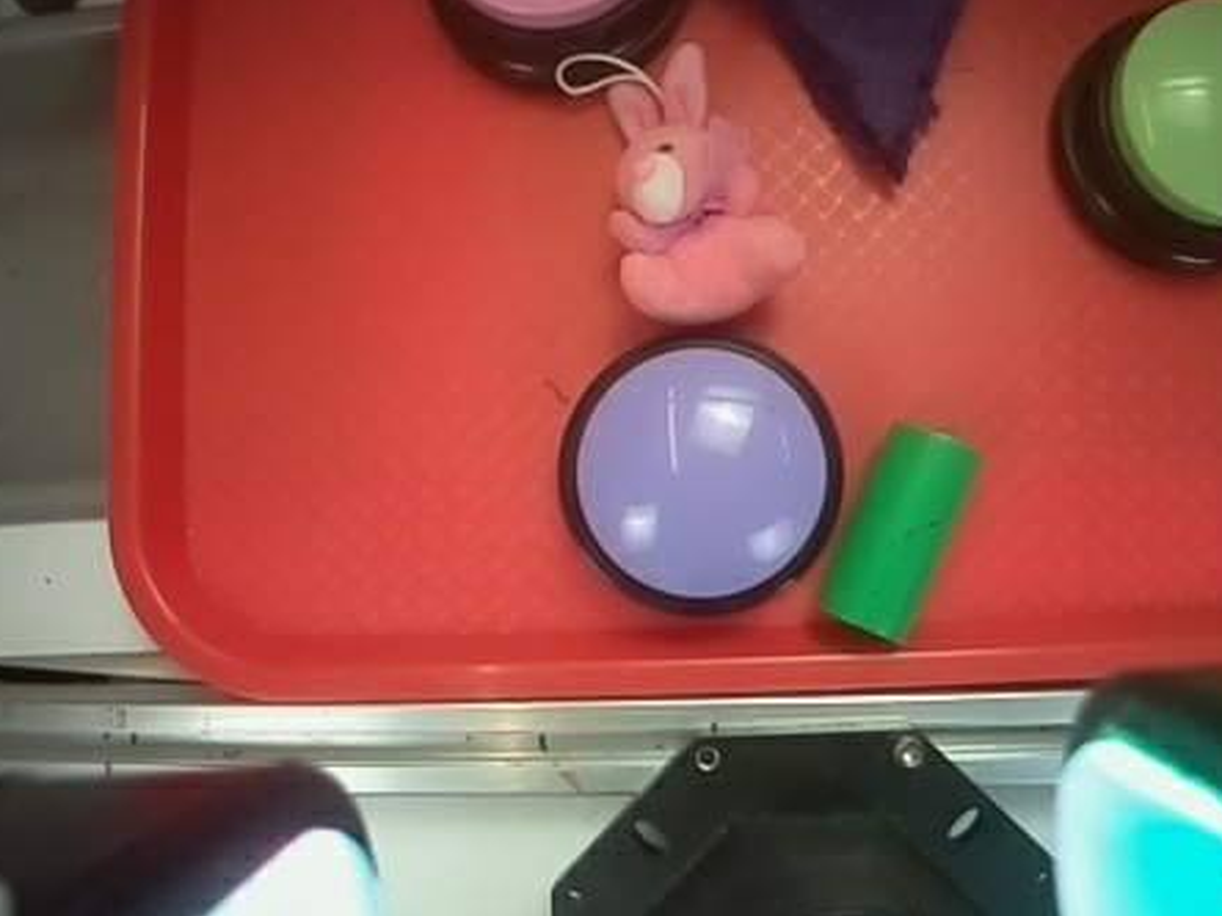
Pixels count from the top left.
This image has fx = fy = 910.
Horizontally in the image, the red tray at column 332, row 315 is, relative to the green cylinder, to the left.
In the camera's frame, moving the green cylinder at column 897, row 533 to where the small pink plush bunny at column 690, row 219 is takes 2.3 in to the left, 3.5 in up and 0.3 in back.
If the green button at column 1217, row 106 were picked up and set down at the lavender-blue button at column 696, row 470, it would have traveled across the image to the left.
Vertical direction in the photo, the green button at column 1217, row 106 to the green cylinder: down.
the on-screen vertical direction for getting the red tray at column 332, row 315 to the lavender-blue button at column 696, row 470 is down
